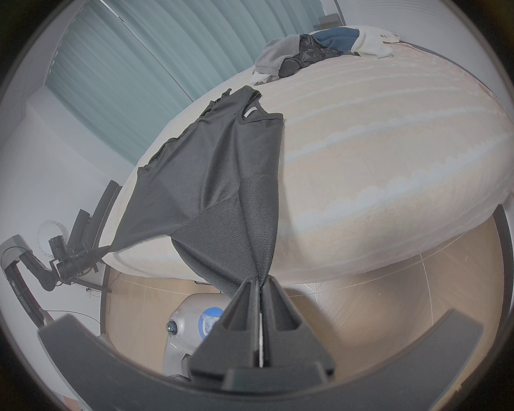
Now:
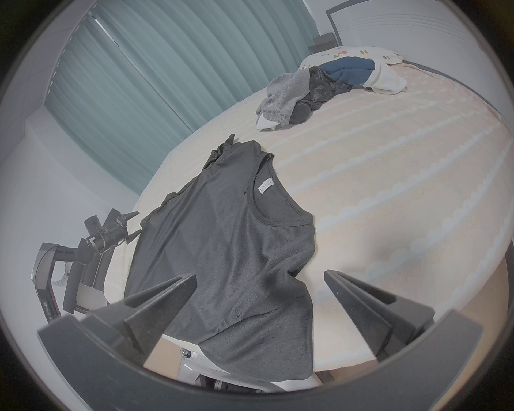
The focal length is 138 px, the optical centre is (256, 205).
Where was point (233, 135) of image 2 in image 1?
[230, 89]
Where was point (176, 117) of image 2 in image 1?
[177, 87]
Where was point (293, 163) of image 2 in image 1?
[276, 97]
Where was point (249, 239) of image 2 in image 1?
[230, 142]
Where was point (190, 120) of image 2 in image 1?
[191, 90]
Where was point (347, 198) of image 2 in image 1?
[314, 106]
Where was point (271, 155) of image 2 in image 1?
[259, 93]
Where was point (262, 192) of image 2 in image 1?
[246, 116]
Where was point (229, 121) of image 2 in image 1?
[229, 85]
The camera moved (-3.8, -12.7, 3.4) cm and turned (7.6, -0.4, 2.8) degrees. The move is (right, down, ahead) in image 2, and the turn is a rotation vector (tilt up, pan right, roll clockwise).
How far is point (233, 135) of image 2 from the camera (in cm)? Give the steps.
In image 1: (230, 89)
Lens distortion: too large to triangulate
Estimated depth ~ 43.5 cm
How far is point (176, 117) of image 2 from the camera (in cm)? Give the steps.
In image 1: (177, 87)
Lens distortion: too large to triangulate
Estimated depth ~ 124.7 cm
